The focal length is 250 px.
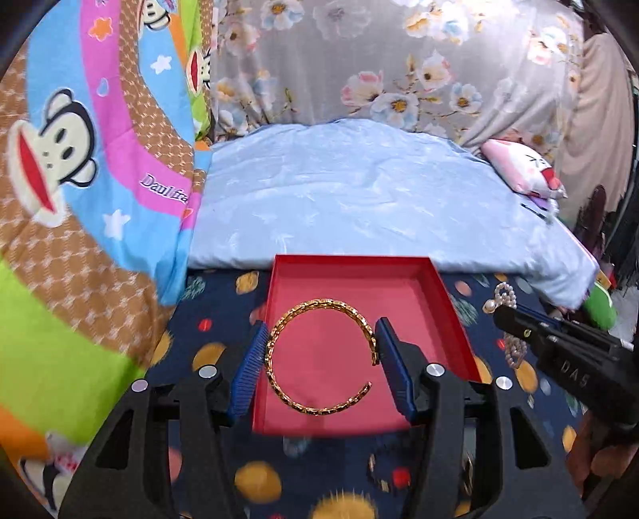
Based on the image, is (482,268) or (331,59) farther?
(331,59)

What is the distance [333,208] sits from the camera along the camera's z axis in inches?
18.94

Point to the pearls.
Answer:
(505,294)

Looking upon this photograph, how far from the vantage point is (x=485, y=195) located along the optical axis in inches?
25.40

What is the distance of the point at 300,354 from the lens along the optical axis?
0.932 ft

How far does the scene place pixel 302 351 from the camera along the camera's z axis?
0.29 metres

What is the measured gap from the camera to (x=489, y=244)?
43.0 cm

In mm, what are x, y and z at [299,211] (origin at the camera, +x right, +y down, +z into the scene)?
(-39, -90, 462)

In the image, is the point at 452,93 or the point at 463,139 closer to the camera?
the point at 452,93

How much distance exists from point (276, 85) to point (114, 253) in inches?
34.99

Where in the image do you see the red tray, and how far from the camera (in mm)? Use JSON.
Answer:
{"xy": [451, 316], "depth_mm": 283}

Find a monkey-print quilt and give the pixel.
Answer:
[80, 200]

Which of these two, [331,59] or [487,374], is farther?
[331,59]

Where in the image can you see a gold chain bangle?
[320,357]

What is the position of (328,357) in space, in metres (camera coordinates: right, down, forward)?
(0.010, 0.120, 0.283)

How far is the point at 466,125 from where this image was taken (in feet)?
2.86

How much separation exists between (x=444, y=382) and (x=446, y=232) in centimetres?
45.1

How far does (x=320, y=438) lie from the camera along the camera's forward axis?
0.21 meters

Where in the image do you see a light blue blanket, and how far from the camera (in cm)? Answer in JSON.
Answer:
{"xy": [360, 200], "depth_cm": 51.5}

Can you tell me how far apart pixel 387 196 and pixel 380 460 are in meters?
0.51

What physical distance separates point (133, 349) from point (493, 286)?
595 millimetres

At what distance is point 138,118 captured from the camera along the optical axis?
0.38 metres
